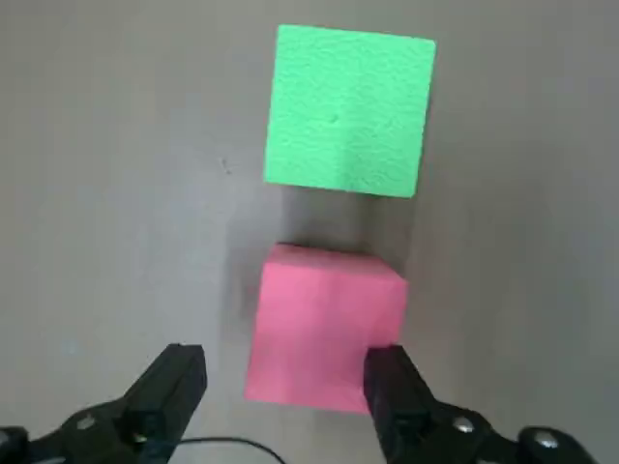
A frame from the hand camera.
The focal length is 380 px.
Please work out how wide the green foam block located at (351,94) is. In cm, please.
5.9 cm
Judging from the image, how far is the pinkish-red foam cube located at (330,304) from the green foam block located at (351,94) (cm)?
8.0 cm
